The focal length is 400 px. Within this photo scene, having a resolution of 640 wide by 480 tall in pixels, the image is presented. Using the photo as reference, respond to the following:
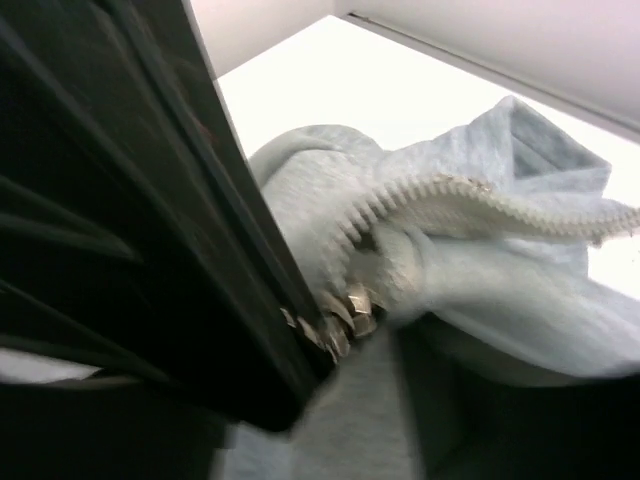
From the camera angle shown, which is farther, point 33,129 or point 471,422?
point 471,422

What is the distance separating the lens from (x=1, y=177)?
0.052 m

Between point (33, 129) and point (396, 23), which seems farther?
point (396, 23)

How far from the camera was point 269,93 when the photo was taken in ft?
1.769

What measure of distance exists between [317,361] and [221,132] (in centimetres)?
4.4

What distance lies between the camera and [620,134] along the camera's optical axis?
41.8 centimetres

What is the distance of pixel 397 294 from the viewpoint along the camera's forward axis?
0.108 meters

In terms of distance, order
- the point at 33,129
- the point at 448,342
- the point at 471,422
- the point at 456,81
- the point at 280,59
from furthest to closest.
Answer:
the point at 280,59 > the point at 456,81 > the point at 448,342 > the point at 471,422 > the point at 33,129

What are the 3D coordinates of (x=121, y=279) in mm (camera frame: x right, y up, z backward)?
(-31, -5, -59)

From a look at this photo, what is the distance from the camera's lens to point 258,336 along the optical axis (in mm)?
60

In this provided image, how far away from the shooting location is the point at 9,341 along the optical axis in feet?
0.202

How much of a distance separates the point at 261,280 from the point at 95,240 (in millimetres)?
25

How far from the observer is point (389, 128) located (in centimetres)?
46.3

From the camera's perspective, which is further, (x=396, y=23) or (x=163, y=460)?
(x=396, y=23)

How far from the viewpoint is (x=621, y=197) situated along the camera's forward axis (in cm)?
36.6

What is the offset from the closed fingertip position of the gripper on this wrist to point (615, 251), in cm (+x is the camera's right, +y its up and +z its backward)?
(24.6, 1.6, -18.0)

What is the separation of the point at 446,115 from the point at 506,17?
160mm

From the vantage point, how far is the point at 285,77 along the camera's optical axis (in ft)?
1.830

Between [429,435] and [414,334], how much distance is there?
0.027 meters

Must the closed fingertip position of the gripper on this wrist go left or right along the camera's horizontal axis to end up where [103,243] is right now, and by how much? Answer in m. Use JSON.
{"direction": "left", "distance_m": 0.029}

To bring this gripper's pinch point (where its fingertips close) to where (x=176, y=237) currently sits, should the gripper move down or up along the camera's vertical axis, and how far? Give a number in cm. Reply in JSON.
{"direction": "up", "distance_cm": 2.3}

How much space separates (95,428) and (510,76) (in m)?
0.583

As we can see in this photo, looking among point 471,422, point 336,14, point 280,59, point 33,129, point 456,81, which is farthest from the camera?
point 336,14

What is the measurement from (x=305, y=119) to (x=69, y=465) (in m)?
0.484

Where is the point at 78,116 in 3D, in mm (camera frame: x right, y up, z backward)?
(-29, 15, -46)

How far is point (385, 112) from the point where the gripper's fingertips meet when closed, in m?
0.388

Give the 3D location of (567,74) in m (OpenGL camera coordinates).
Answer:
(0.293, 0.208, -0.475)
